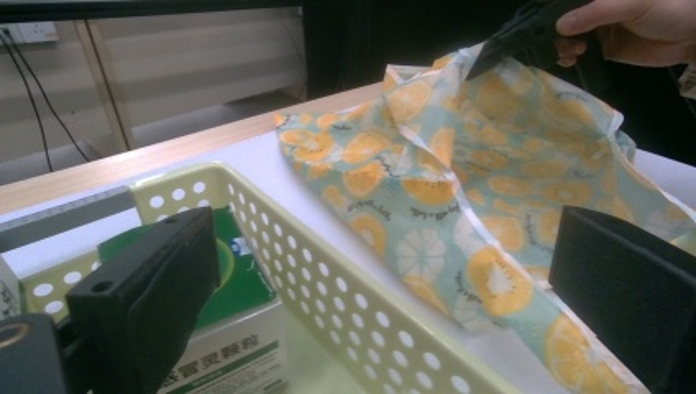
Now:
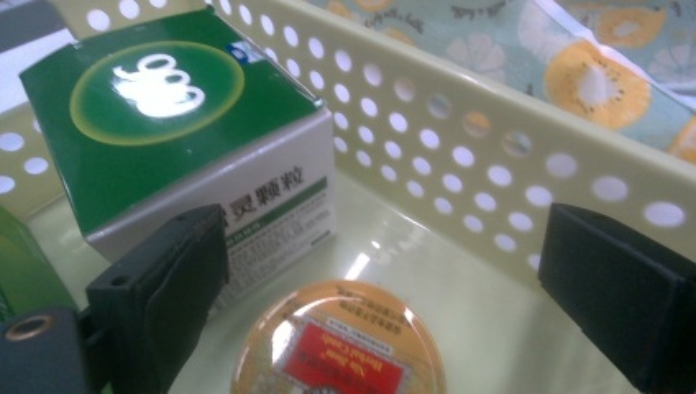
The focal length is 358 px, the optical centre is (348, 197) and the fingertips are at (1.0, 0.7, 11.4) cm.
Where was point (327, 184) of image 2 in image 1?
[278, 345]
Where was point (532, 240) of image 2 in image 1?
out of view
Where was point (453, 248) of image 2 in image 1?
out of view
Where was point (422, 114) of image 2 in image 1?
[353, 303]
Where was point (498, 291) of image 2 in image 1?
out of view
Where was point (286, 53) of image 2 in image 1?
[274, 238]
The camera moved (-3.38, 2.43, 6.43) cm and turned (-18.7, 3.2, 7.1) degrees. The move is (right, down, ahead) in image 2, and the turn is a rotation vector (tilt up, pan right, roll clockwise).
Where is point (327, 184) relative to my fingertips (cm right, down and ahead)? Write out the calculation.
In image 1: (278, 345)
Lens distortion: small
With the camera's turn undone = (278, 345) rotated by (18.7, -3.2, -7.1) degrees = (274, 230)
Parallax in x = 274 - 327 = -53 px
Pixels from centre = 274 - 348 = -74 px
Depth = (focal length × move right - pixels from centre × move ahead) / parallax = (358 × (-3.38) - (-74) × 6.43) / (-53) = (-1210.04 - (-475.82)) / (-53) = -734.22 / (-53) = 13.9 cm
Right of the camera = (x - centre x) × depth / focal length = (327 - 348) × 13.9 / 358 = -0.8 cm
Down from the camera = (y - centre y) × depth / focal length = (184 - 197) × 13.9 / 358 = -0.5 cm
Offset = (right, down, depth) - fingertips = (-0.8, -0.5, 13.9) - (1.0, 0.7, 11.4) = (-1.8, -1.2, 2.5) cm
Is that point where the fingertips would close? no
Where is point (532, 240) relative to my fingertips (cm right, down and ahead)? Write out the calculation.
In image 1: out of view, so can't triangulate
Depth ≈ 13.8 cm
Right of the camera = (x - centre x) × depth / focal length = (532 - 348) × 13.8 / 358 = 7.1 cm
Down from the camera = (y - centre y) × depth / focal length = (240 - 197) × 13.8 / 358 = 1.7 cm
Offset = (right, down, depth) - fingertips = (7.1, 1.7, 13.8) - (1.0, 0.7, 11.4) = (6.1, 1.0, 2.4) cm
Is that point where the fingertips would close? no
